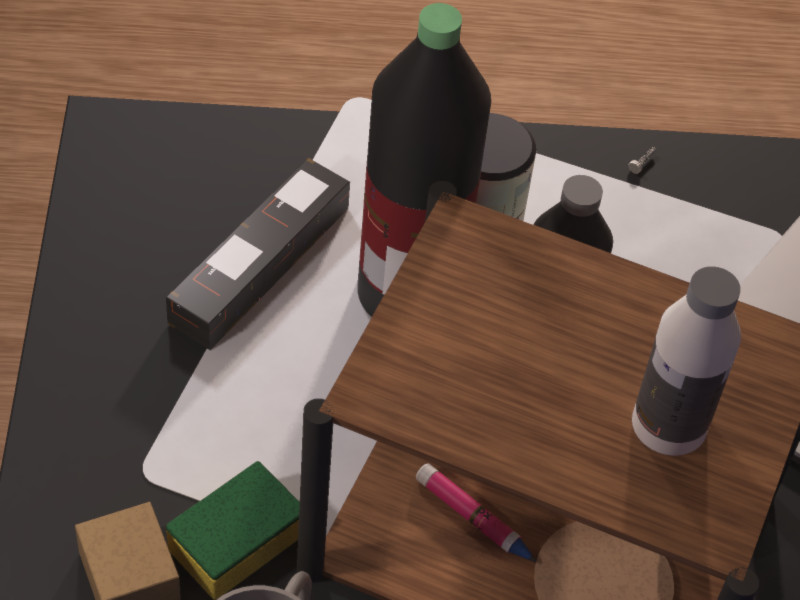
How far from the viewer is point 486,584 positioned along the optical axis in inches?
52.37

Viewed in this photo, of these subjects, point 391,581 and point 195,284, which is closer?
point 391,581

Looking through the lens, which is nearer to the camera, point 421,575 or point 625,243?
point 421,575

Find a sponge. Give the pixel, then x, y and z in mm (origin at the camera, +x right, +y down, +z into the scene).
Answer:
(235,529), at (-120, 168, 1311)

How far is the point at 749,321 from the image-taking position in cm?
123.6

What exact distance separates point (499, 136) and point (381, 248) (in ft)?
0.478

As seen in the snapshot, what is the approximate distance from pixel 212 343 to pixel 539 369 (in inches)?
13.71

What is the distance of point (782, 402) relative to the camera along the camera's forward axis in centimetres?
119.6

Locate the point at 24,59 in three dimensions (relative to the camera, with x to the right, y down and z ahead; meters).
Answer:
(-0.577, -0.370, 2.761)

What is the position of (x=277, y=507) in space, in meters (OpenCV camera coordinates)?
(-0.090, 0.153, 1.325)

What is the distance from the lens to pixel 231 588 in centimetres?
132.0

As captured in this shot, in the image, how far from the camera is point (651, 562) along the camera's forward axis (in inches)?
52.99

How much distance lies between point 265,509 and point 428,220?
0.812ft

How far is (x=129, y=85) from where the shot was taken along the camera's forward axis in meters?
2.742

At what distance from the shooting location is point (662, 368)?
110.7 centimetres

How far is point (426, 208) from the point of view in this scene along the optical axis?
1.352 m

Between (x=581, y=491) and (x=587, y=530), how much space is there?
0.224 m
